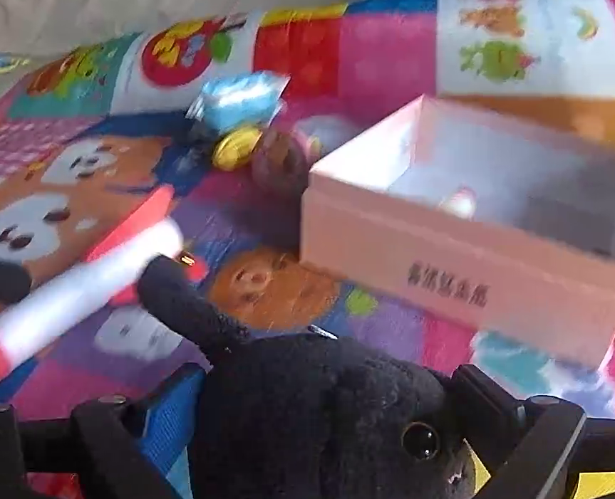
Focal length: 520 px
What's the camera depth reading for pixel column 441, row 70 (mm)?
around 492 mm

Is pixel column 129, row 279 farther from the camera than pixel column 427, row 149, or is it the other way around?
pixel column 427, row 149

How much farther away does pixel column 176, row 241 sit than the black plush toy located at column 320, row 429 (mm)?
around 231 mm

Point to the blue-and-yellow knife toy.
not in view

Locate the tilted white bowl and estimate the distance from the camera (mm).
not in this picture

